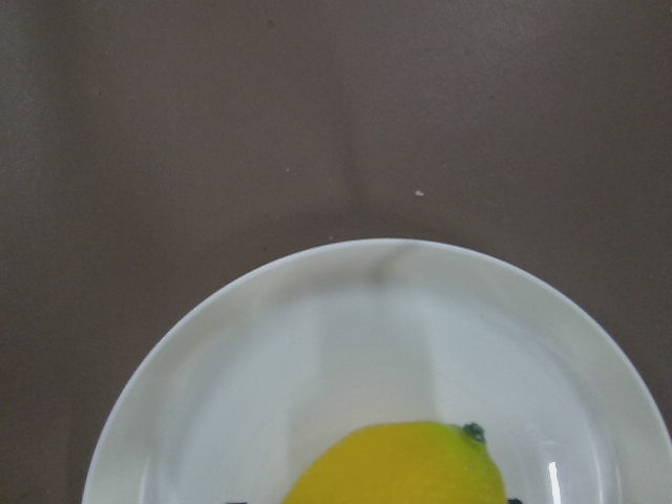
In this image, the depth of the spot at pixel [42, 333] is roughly 16.5 centimetres.
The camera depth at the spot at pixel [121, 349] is 16.5 centimetres.
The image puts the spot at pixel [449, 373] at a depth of 16.3 centimetres.
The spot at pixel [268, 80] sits 16.9 centimetres from the camera.
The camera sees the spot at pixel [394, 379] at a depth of 16.3 centimetres.
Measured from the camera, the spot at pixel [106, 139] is 16.7 centimetres away.
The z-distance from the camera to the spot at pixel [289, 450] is 16.1 centimetres.
